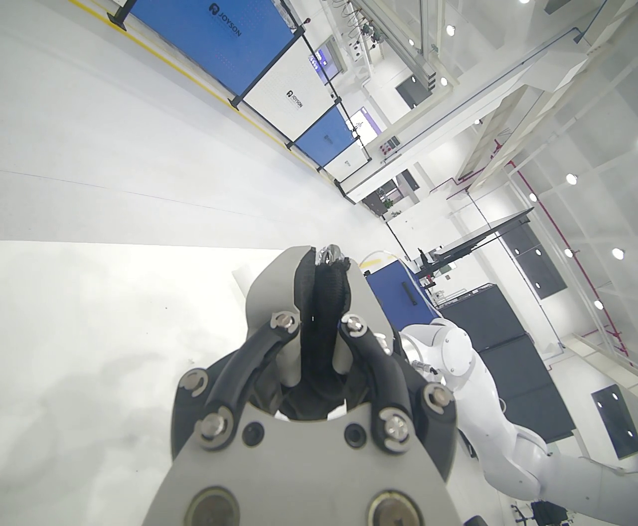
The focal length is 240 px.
| distant one of the lock seen at (330, 254), the point at (382, 208) | the point at (382, 208) |
| depth reading for the point at (260, 210) | 2.1 meters |
| direct distance the lock seen at (330, 254)–the point at (486, 191) | 7.5 meters |
| camera distance the point at (486, 191) minus the point at (228, 408) | 5.7 meters |
